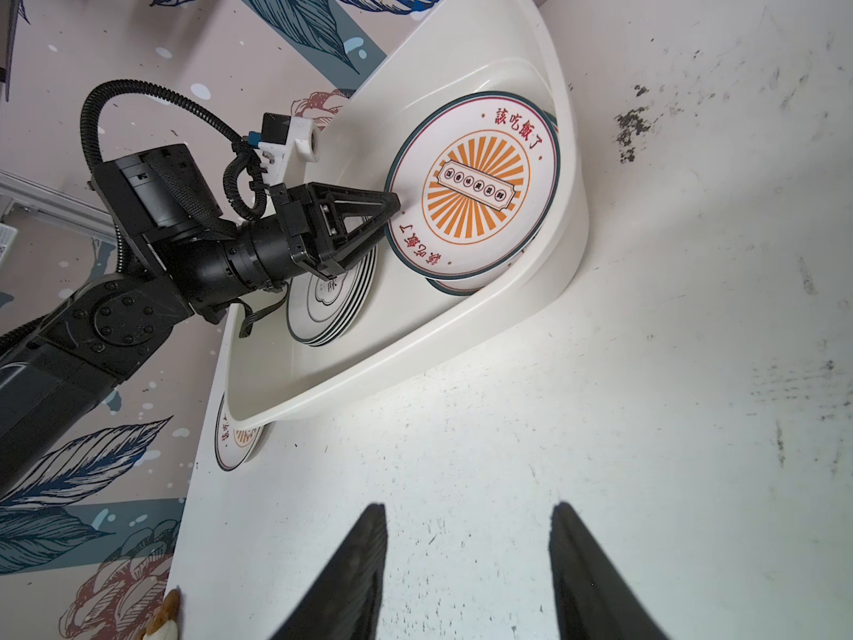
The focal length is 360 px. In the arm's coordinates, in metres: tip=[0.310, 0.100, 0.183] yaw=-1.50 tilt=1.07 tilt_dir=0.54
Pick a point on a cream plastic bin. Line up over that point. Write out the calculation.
Cream plastic bin: at (481, 45)
Going straight down, the gripper lands at: (644, 502)
Gap right in the image: about -0.063 m
Gap up in the image: about 0.400 m
Image right, in the arm's axes = (cos(yaw), sin(yaw)) = (cos(-1.50), sin(-1.50)) = (0.071, -0.997)
Image up, in the arm's axes = (-sin(yaw), cos(yaw)) = (0.997, 0.071)
Move = gap right * image right + gap up * image up = -0.063 * (0.071, -0.997) + 0.400 * (0.997, 0.071) = (0.394, 0.091) m
New position = tip + move = (0.310, 0.100) + (0.394, 0.091) = (0.704, 0.191) m
Length of the move = sqrt(0.394^2 + 0.091^2) = 0.404 m
Lined up already (within 0.02 m)? 0.404 >= 0.02, so no
